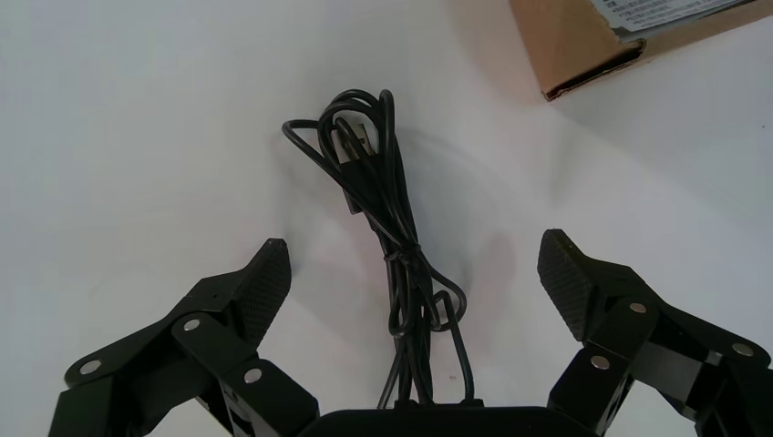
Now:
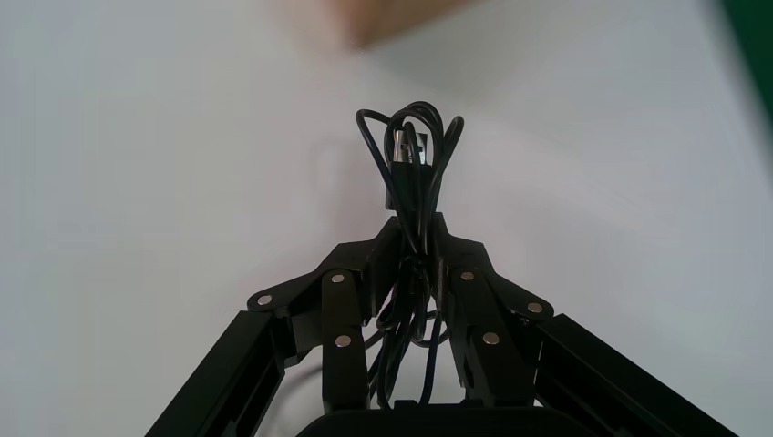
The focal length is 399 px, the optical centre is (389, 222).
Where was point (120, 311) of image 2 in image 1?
[310, 368]
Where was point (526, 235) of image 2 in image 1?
[737, 323]
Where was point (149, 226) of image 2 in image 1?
[349, 277]
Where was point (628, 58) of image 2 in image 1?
out of view
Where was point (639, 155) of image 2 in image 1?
out of view
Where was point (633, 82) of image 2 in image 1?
out of view
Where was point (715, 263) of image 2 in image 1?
out of view
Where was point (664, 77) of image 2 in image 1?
out of view
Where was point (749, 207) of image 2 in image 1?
out of view
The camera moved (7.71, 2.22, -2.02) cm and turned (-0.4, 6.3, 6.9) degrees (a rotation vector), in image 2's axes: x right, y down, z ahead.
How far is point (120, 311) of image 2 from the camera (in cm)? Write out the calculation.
Same point in image 1: (310, 368)
Lens distortion: small
With the camera's turn undone = (310, 368) rotated by (0.4, -6.3, -6.9) degrees = (282, 380)
Parallax in x = 282 - 120 = 162 px
Pixels from centre = 282 - 389 = -107 px
Depth = (focal length · move right - pixels from centre · move ahead) / parallax = (399 · 7.71 - (-107) · (-2.02)) / 162 = (3076.29 - 216.14) / 162 = 2860.15 / 162 = 17.7 cm
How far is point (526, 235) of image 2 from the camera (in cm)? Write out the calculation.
Same point in image 1: (737, 323)
Lens distortion: small
With the camera's turn undone = (737, 323) rotated by (0.4, -6.3, -6.9) degrees = (674, 275)
Parallax in x = 674 - 526 = 148 px
Pixels from centre = 674 - 389 = 285 px
Depth = (focal length · move right - pixels from centre · move ahead) / parallax = (399 · 7.71 - 285 · (-2.02)) / 148 = (3076.29 - (-575.7)) / 148 = 3651.99 / 148 = 24.7 cm
